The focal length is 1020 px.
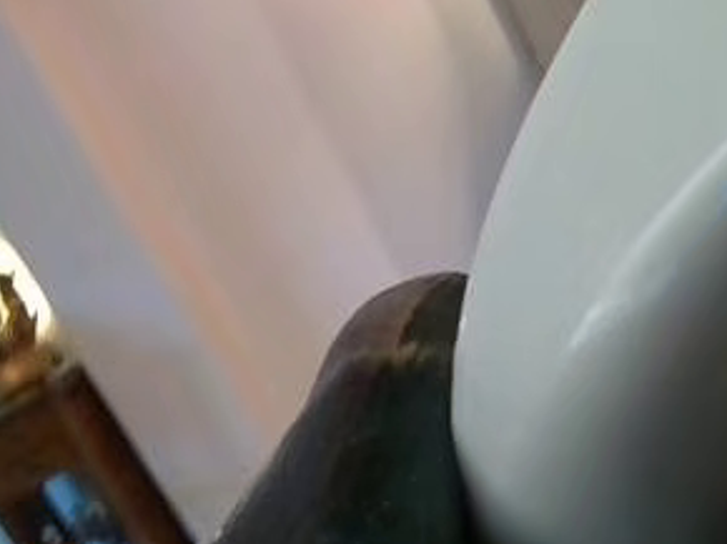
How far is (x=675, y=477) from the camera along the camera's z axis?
0.181 ft

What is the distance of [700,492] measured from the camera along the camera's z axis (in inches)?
2.20

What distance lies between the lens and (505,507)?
60 millimetres

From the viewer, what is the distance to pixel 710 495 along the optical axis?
0.056 metres

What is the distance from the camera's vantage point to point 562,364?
0.183ft

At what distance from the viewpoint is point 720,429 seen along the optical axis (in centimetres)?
5.4

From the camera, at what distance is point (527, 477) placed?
0.058 m

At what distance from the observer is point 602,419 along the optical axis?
5.5 centimetres

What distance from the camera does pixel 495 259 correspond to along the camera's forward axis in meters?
0.064
